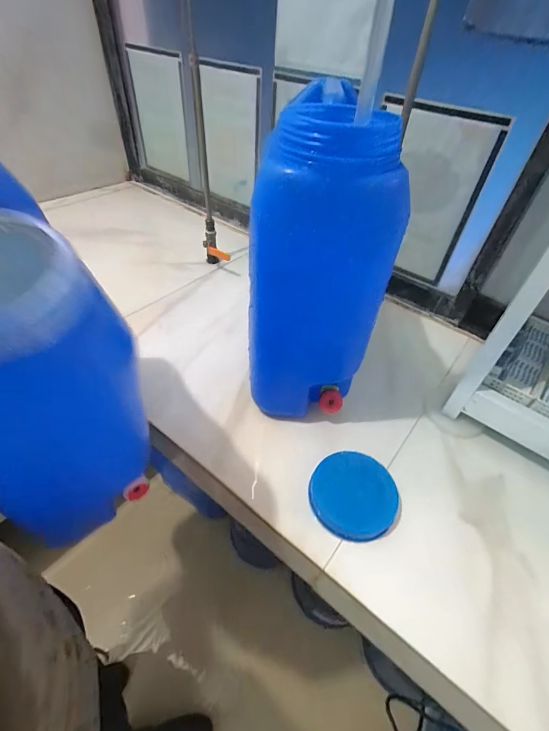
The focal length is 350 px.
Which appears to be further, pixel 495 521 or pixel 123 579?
pixel 123 579

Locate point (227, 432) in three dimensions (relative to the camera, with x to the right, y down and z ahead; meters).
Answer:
(-0.079, 0.114, 0.599)

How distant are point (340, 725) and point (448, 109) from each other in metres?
1.57

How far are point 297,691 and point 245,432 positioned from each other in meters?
1.07

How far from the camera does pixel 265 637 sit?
122.5 centimetres

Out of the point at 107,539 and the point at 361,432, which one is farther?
the point at 107,539

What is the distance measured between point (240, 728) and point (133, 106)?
6.388ft

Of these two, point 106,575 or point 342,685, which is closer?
point 342,685

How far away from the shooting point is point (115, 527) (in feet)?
4.52

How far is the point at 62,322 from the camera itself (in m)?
0.22

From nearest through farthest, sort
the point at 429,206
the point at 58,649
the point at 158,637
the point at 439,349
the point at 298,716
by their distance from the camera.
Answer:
1. the point at 58,649
2. the point at 429,206
3. the point at 439,349
4. the point at 298,716
5. the point at 158,637

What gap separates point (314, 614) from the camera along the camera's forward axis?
1046 mm

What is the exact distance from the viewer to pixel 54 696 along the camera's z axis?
12.57 inches

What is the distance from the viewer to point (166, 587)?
1322 millimetres

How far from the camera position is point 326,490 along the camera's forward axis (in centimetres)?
49.7

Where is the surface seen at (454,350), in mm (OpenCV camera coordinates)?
(410, -34, 795)

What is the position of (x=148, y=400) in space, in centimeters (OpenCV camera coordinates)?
(-22.6, 6.4, 63.3)

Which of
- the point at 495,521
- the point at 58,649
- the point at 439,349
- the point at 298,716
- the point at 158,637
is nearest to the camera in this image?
the point at 58,649

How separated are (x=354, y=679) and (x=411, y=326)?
110.7 cm

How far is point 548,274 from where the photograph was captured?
41.5 centimetres

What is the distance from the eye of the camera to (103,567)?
4.385 feet

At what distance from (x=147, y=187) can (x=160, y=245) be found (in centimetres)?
37.9

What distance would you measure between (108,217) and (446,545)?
124.9cm
